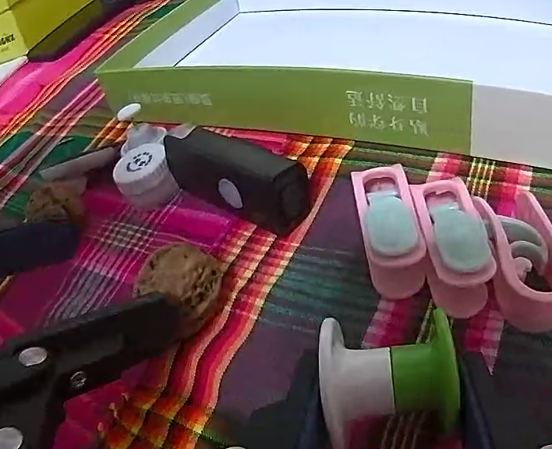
Question: Pixel (386, 213) and pixel (491, 76): which one is nearer to the camera?
Answer: Pixel (386, 213)

Question: Which of pixel (176, 201) or pixel (321, 219) is the shorter distance from the camera?
Answer: Pixel (321, 219)

Question: Determine whether pixel (26, 139) or pixel (162, 226) is closer to the camera.
Answer: Pixel (162, 226)

Question: So how far away from us is pixel (433, 365) in this picture?
Answer: ~0.099 meters

